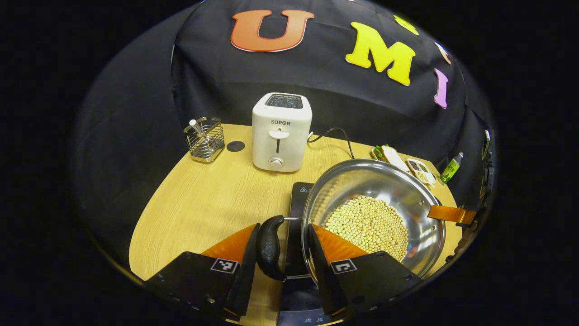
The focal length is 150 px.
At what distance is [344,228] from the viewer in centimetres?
17.9

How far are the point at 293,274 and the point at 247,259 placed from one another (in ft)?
0.35

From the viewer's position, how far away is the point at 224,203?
243mm

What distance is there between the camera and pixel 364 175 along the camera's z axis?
0.22m

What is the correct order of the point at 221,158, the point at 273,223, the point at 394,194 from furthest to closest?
the point at 221,158 → the point at 394,194 → the point at 273,223

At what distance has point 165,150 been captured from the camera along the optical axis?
16.70 inches

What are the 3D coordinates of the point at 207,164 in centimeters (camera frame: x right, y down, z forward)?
(-19.8, -0.2, 31.4)

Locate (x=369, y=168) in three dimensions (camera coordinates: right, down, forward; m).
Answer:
(0.135, 0.005, 0.214)

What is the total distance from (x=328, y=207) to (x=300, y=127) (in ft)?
0.53

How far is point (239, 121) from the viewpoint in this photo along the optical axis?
0.54 metres

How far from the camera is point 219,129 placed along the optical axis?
0.34 metres

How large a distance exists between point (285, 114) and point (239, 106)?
0.35 meters

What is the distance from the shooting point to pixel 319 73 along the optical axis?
1.331 ft

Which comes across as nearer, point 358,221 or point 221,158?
point 358,221

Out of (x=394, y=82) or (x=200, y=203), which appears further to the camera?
(x=394, y=82)

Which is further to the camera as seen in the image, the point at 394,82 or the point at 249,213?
the point at 394,82

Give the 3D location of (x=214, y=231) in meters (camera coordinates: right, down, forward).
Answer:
(-0.124, 0.126, 0.197)

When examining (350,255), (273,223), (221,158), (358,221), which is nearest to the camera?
(350,255)

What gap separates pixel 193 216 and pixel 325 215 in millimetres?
228

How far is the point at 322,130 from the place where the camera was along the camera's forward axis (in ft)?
1.86

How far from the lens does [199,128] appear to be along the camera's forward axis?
24.6cm

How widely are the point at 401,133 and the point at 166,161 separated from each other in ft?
3.56

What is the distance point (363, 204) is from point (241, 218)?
21.0 centimetres
